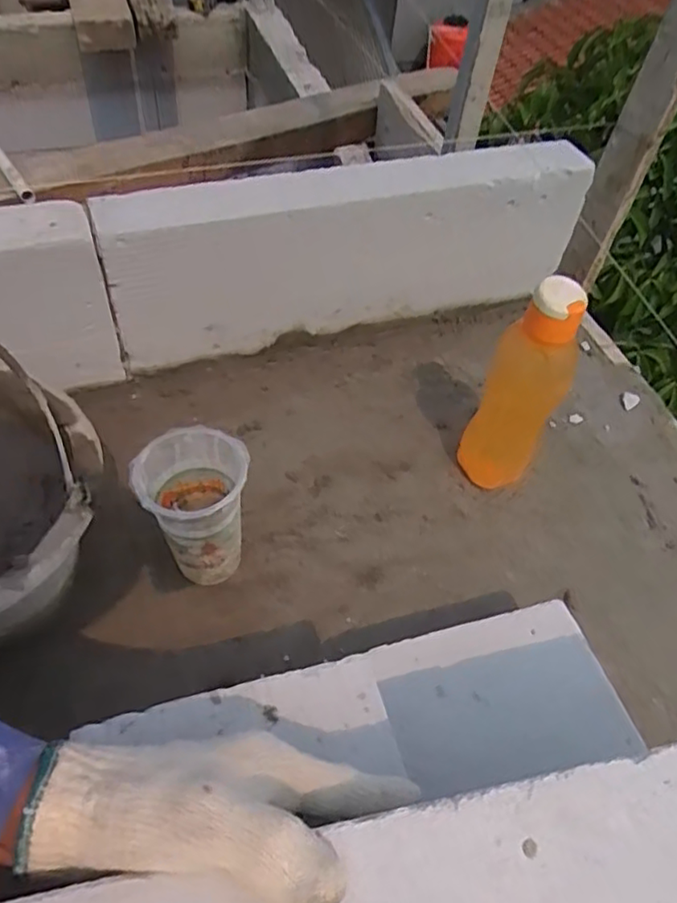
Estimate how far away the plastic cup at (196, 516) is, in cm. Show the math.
Endpoints: (198, 425), (199, 585)
Physical size ≈ 14.8 cm
Size in the image = √((199 − 198)² + (585 − 425)²) = 160 px
Focal length ≈ 640 px
Distance = focal length × physical size ÷ size in the image = 640 × 14.8 ÷ 160 = 59.2 cm
